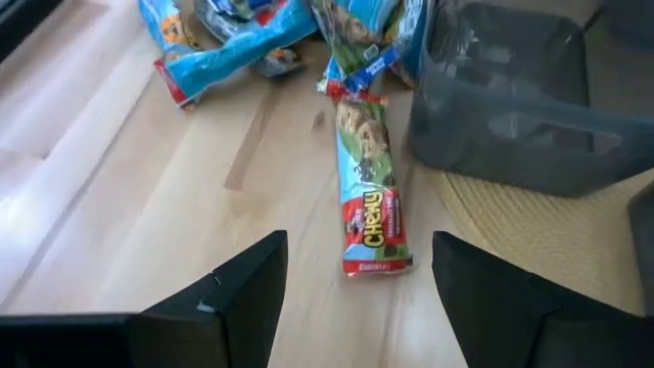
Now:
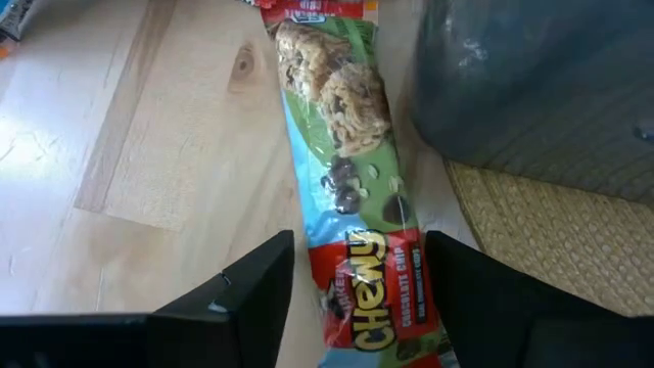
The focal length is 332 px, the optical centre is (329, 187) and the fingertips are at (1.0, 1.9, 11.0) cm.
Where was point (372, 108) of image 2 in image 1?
[382, 138]
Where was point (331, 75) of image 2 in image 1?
[363, 123]
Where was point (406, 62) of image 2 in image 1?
[404, 124]
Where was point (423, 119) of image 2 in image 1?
[414, 147]
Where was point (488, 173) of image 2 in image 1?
[450, 174]
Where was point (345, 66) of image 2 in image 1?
[370, 121]
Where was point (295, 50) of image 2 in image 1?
[347, 111]
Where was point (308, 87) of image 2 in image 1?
[351, 128]
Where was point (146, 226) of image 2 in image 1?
[264, 198]
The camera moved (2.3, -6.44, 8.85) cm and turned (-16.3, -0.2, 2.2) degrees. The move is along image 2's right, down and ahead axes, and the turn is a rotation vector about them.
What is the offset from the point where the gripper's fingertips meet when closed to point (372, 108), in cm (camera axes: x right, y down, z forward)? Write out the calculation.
In image 1: (382, 138)
Lens distortion: small
Without the rotation = (382, 138) rotated by (16.3, 0.2, -2.2) degrees = (384, 32)
Parallax in y = 32 - 108 = -76 px
Pixels from centre = 32 - 187 = -155 px
Depth = (focal length × move down - pixels from centre × move ahead) / parallax = (332 × (-6.44) - (-155) × 8.85) / (-76) = (-2138.08 - (-1371.75)) / (-76) = -766.33 / (-76) = 10.1 cm
Right of the camera = (x - centre x) × depth / focal length = (372 - 329) × 10.1 / 332 = 1.3 cm
Down from the camera = (y - centre y) × depth / focal length = (108 - 187) × 10.1 / 332 = -2.4 cm
Offset = (right, down, depth) - fingertips = (1.3, -2.4, 10.1) - (1.0, 1.9, 11.0) = (0.3, -4.3, -0.9) cm
Between the fingers? no
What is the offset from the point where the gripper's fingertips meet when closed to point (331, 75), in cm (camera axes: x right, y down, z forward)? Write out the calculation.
In image 1: (363, 123)
Lens distortion: small
Without the rotation = (363, 123) rotated by (16.3, 0.2, -2.2) degrees = (363, 15)
Parallax in y = 15 - 75 = -60 px
Pixels from centre = 15 - 187 = -172 px
Depth = (focal length × move down - pixels from centre × move ahead) / parallax = (332 × (-6.44) - (-172) × 8.85) / (-60) = (-2138.08 - (-1522.2)) / (-60) = -615.88 / (-60) = 10.3 cm
Right of the camera = (x - centre x) × depth / focal length = (331 - 329) × 10.3 / 332 = 0.1 cm
Down from the camera = (y - centre y) × depth / focal length = (75 - 187) × 10.3 / 332 = -3.5 cm
Offset = (right, down, depth) - fingertips = (0.1, -3.5, 10.3) - (1.0, 1.9, 11.0) = (-0.9, -5.4, -0.7) cm
Between the fingers? no
